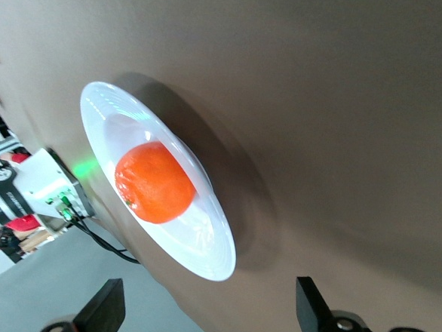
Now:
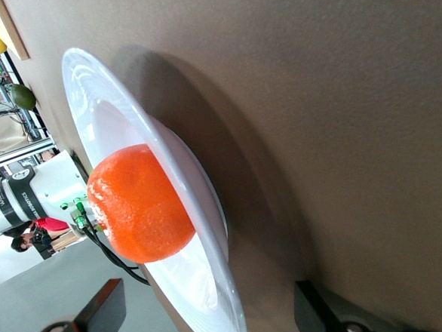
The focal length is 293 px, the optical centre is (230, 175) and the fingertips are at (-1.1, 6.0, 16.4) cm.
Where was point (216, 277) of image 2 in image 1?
[214, 222]
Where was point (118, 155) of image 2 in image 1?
[137, 150]
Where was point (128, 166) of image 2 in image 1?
[148, 158]
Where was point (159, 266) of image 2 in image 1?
[161, 232]
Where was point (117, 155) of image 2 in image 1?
[137, 151]
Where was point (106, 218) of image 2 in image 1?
[135, 194]
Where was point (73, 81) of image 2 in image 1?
[92, 103]
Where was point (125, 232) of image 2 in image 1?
[151, 202]
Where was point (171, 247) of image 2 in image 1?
[180, 209]
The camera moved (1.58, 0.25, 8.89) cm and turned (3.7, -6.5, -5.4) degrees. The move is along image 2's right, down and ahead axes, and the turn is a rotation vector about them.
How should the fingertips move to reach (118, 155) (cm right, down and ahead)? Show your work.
In image 1: (137, 150)
Lens distortion: small
With the camera's turn undone = (137, 150) rotated by (-3.7, 6.5, 5.4) degrees = (175, 163)
Disparity in x = 175 - 118 = 57 px
Pixels from centre = 175 - 230 = -55 px
Depth = (focal length * move right - pixels from centre * move ahead) / disparity = (293 * 1.58 - (-55) * 8.89) / 57 = (462.94 - (-488.95)) / 57 = 951.89 / 57 = 16.7 cm
Right of the camera = (x - centre x) * depth / focal length = (118 - 230) * 16.7 / 293 = -6.4 cm
Down from the camera = (y - centre y) * depth / focal length = (155 - 175) * 16.7 / 293 = -1.1 cm
From the fingertips = (right, down, depth) - fingertips = (-6.4, -1.1, 16.7) - (-1.1, 6.0, 16.4) = (-5.3, -7.1, 0.3) cm
Would the fingertips close on that exact spot? no
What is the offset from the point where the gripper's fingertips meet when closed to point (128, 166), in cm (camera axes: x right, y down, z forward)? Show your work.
In image 1: (148, 158)
Lens distortion: small
With the camera's turn undone = (148, 158) rotated by (-3.7, 6.5, 5.4) degrees = (184, 171)
Disparity in x = 184 - 128 = 56 px
Pixels from centre = 184 - 230 = -46 px
Depth = (focal length * move right - pixels from centre * move ahead) / disparity = (293 * 1.58 - (-46) * 8.89) / 56 = (462.94 - (-408.94)) / 56 = 871.88 / 56 = 15.6 cm
Right of the camera = (x - centre x) * depth / focal length = (128 - 230) * 15.6 / 293 = -5.4 cm
Down from the camera = (y - centre y) * depth / focal length = (166 - 175) * 15.6 / 293 = -0.5 cm
From the fingertips = (right, down, depth) - fingertips = (-5.4, -0.5, 15.6) - (-1.1, 6.0, 16.4) = (-4.3, -6.5, -0.8) cm
Would the fingertips close on that exact spot? no
